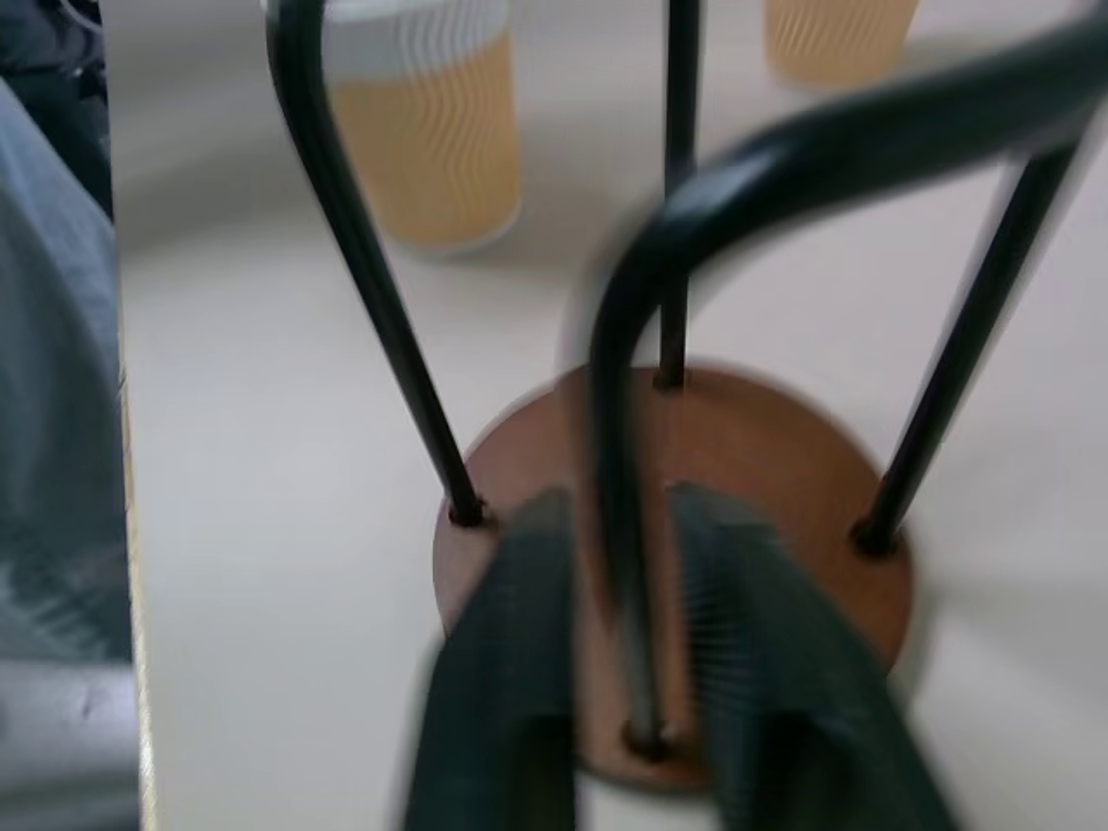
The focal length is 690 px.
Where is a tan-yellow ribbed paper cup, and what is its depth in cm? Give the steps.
Pixel: (821, 42)
Opposite edges: (767, 43), (904, 43)
Apparent size = 904 − 767 = 137 px
Actual size ≈ 5.3 cm
Depth = focal length × actual size / apparent size = 690 × 5.3 / 137 = 26.7 cm
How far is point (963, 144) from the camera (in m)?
0.055
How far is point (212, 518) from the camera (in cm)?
18.1
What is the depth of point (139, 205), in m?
0.286
